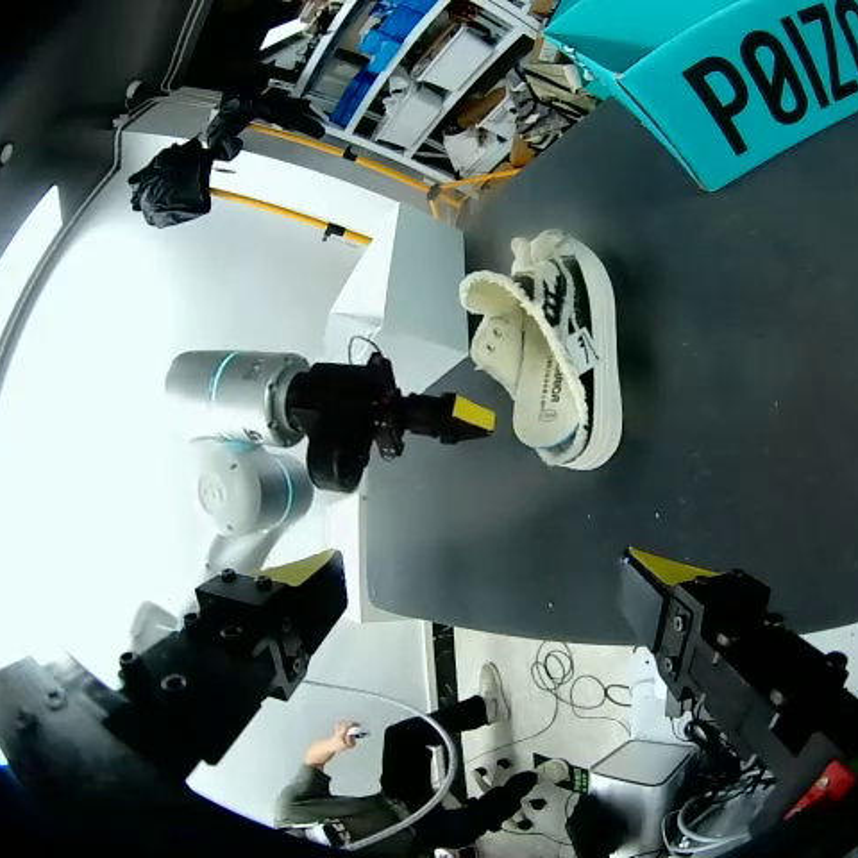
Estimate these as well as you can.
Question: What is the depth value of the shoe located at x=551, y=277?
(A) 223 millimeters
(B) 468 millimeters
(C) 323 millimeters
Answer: (C) 323 millimeters

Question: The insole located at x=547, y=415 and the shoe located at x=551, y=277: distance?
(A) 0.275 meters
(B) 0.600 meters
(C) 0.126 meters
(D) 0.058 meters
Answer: (C) 0.126 meters

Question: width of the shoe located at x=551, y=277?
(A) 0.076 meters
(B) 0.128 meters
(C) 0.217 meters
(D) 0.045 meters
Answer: (B) 0.128 meters

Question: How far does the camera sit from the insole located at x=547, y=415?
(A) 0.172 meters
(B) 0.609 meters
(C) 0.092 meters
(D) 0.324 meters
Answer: (D) 0.324 meters

